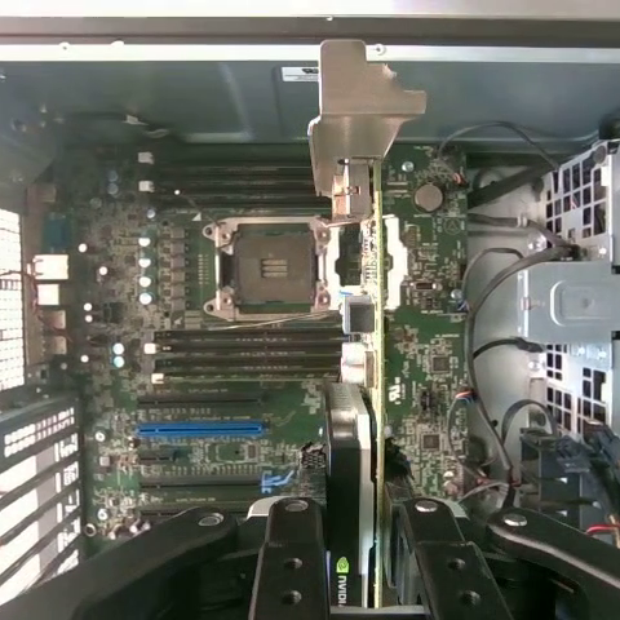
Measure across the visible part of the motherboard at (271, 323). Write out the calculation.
Real size ≈ 28.6 cm
Edges: (74, 352), (461, 296)
Size in the image = √((461 − 74)² + (352 − 296)²) = 391 px
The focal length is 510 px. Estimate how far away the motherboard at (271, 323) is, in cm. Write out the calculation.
Depth = focal length × real size ÷ size in the image = 510 × 28.6 ÷ 391 = 37.3 cm
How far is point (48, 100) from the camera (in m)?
0.287
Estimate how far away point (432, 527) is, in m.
0.097
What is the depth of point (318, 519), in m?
0.101
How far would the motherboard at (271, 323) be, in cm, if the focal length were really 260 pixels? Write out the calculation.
Depth = focal length × real size ÷ size in the image = 260 × 28.6 ÷ 391 = 19.0 cm
